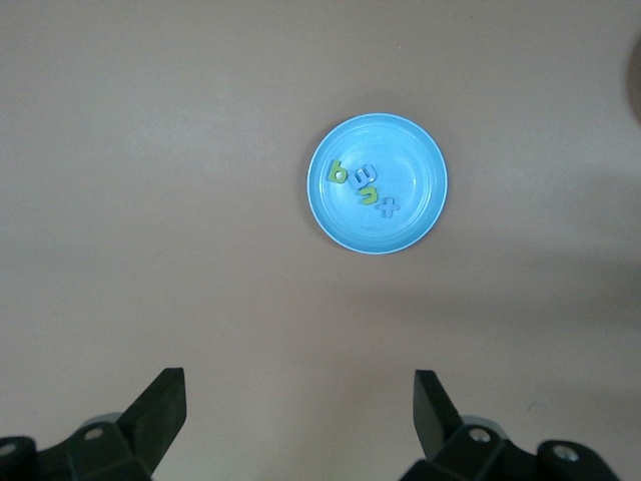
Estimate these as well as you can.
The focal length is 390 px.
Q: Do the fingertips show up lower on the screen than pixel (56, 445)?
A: no
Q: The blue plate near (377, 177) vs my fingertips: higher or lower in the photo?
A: higher
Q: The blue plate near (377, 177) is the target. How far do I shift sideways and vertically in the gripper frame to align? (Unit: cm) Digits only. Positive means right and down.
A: (+8.8, -12.4)
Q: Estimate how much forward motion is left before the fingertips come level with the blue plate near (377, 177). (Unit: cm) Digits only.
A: 41.9
